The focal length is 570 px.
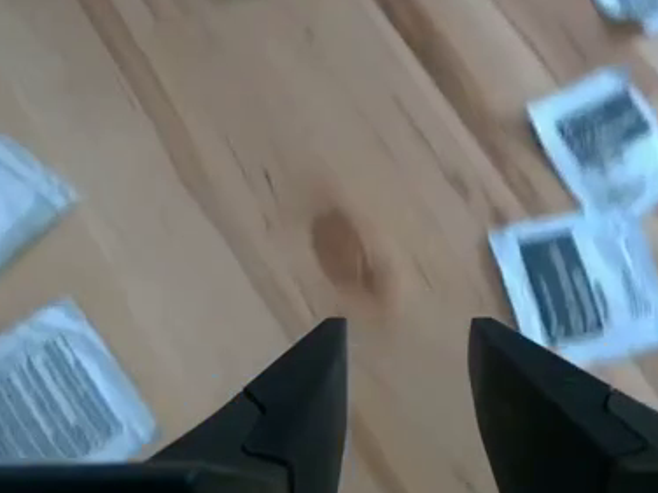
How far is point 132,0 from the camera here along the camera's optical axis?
20.7cm

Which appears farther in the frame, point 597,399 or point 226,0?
point 226,0

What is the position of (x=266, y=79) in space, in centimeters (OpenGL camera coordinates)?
(-2.2, 6.0, -20.3)

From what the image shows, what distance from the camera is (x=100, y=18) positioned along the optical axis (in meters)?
0.204

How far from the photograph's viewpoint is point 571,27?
222 millimetres

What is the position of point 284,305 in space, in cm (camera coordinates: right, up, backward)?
(-1.4, -1.8, -17.9)

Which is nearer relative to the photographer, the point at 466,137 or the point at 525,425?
the point at 525,425

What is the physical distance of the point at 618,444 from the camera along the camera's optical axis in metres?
0.058

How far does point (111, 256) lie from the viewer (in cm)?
17.9

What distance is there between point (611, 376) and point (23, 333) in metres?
0.183

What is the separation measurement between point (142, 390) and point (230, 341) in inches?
1.11

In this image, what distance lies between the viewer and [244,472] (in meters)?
0.044

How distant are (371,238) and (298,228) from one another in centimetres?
2.5

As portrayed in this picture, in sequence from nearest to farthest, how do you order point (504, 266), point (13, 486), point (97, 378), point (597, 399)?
point (13, 486) < point (597, 399) < point (97, 378) < point (504, 266)

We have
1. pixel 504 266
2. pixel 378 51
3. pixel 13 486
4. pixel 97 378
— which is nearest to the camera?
pixel 13 486

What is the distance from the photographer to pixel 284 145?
19.6cm

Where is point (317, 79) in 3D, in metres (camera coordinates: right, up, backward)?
(-0.004, 0.060, -0.205)

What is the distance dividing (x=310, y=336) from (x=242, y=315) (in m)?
0.084

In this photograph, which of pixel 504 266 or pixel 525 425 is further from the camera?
pixel 504 266

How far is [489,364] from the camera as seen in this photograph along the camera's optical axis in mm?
90

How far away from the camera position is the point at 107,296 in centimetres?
17.6

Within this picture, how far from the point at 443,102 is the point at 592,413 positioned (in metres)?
0.159

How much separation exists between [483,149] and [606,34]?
0.079 m
